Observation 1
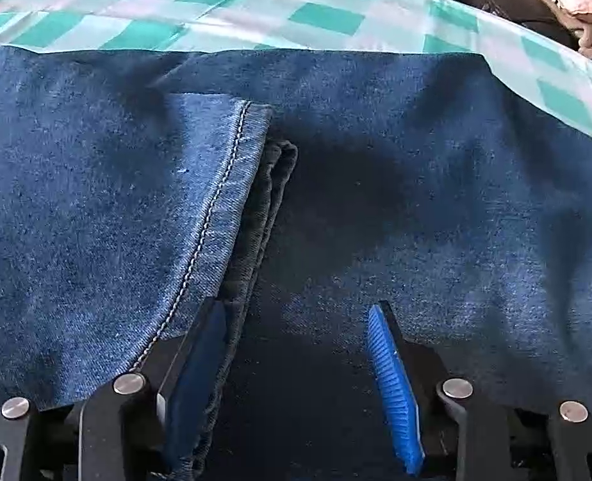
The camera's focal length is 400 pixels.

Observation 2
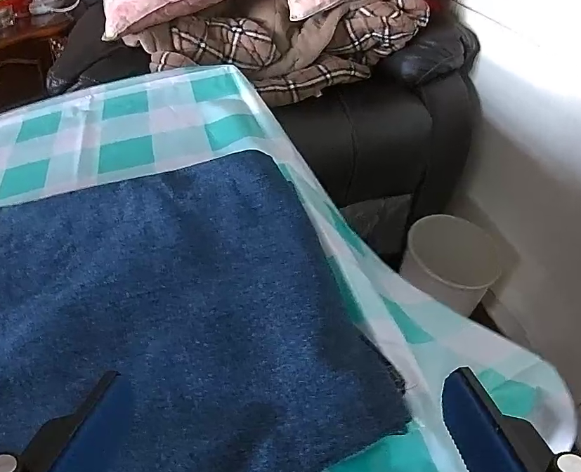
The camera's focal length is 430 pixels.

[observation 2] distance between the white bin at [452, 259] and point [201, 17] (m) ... 0.77
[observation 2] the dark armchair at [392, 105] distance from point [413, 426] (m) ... 0.75
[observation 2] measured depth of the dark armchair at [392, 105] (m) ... 0.85
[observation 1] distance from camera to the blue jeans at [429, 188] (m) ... 0.17
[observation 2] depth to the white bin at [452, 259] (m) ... 0.99
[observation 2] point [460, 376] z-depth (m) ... 0.10
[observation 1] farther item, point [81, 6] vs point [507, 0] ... point [507, 0]
